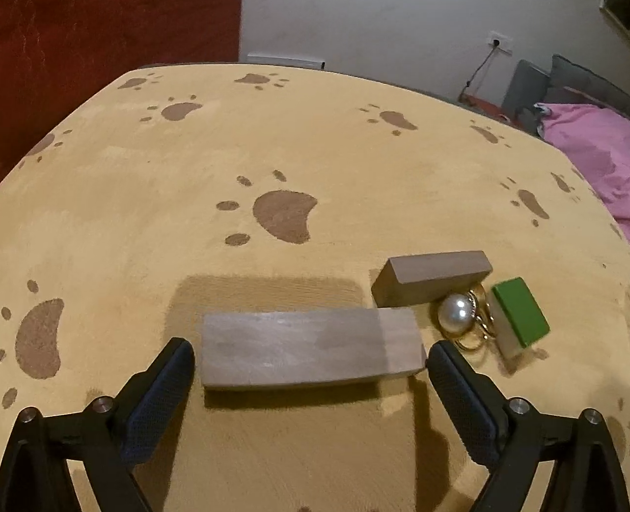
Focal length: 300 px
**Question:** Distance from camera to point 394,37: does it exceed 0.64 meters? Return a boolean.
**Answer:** True

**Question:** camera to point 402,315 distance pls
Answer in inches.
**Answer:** About 4.7 inches.

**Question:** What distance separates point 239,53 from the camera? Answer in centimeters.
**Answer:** It's about 129.9 centimeters away.

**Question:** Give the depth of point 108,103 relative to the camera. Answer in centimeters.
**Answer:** I'd say 25.7 centimeters.

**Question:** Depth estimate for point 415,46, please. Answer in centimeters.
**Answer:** Looks like 125.0 centimeters.

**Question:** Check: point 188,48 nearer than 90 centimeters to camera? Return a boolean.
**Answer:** True

